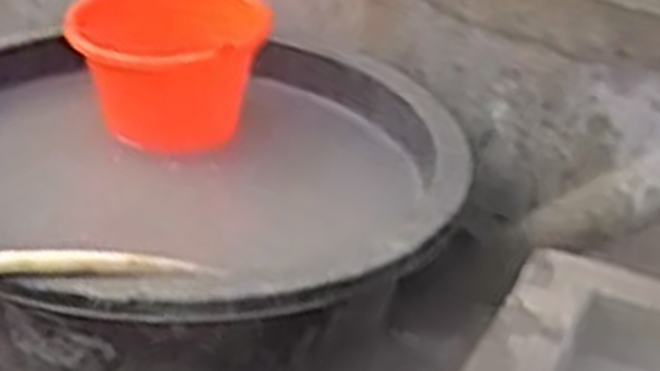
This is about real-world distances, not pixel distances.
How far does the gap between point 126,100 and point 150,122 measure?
4.0 cm

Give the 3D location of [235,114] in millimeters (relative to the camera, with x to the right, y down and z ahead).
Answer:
(-114, -87, 1571)

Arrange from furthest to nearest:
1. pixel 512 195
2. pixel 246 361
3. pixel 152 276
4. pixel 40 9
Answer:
pixel 40 9
pixel 512 195
pixel 246 361
pixel 152 276

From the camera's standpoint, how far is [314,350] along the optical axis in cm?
135.2

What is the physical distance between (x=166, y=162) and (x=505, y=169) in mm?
436

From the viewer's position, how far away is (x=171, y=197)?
1.456 metres

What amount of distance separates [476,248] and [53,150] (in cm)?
52.3

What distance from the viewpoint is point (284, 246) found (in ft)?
4.345

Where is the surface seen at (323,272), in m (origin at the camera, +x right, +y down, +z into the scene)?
(-0.007, 0.083, 1.231)

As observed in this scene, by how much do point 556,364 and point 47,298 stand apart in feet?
1.541

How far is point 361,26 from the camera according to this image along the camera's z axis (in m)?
1.622

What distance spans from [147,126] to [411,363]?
0.430 meters

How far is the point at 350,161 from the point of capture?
1552 millimetres

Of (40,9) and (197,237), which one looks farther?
(40,9)

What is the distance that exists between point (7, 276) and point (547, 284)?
493mm

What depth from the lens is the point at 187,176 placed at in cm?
146.7

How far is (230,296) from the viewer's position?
119.1cm

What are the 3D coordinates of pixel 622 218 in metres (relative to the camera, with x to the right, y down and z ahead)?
(0.311, 0.035, 1.391)

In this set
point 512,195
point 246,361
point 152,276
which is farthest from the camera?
point 512,195

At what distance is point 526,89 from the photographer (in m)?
1.567

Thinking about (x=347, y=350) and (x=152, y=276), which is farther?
(x=347, y=350)

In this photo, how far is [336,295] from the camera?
1233 mm

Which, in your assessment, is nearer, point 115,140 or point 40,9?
point 115,140
